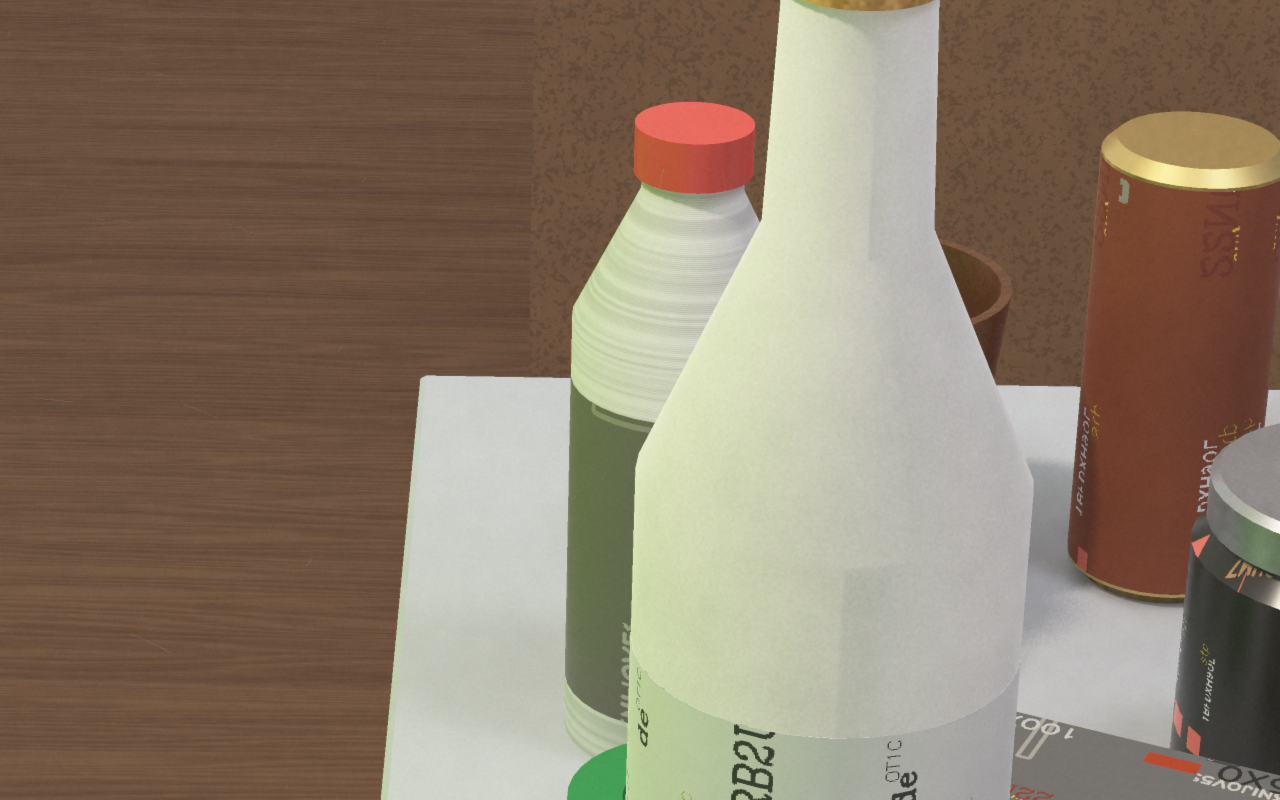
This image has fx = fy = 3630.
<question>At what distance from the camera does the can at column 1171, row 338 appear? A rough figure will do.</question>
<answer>The distance between the lens and the can at column 1171, row 338 is 1.01 meters.</answer>
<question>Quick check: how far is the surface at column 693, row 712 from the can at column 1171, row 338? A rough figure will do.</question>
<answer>The direct distance between the surface at column 693, row 712 and the can at column 1171, row 338 works out to 0.36 meters.</answer>
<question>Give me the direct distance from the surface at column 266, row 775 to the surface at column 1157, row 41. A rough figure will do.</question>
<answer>The distance separating the surface at column 266, row 775 and the surface at column 1157, row 41 is roughly 0.78 meters.</answer>
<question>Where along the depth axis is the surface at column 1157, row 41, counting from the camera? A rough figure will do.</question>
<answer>Measured from the camera, the surface at column 1157, row 41 is 2.47 meters away.</answer>
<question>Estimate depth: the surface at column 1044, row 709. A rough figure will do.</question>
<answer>The distance between the lens and the surface at column 1044, row 709 is 0.99 meters.</answer>
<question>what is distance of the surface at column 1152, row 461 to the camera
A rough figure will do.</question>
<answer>Along the camera's viewing axis, the surface at column 1152, row 461 is 1.02 meters out.</answer>
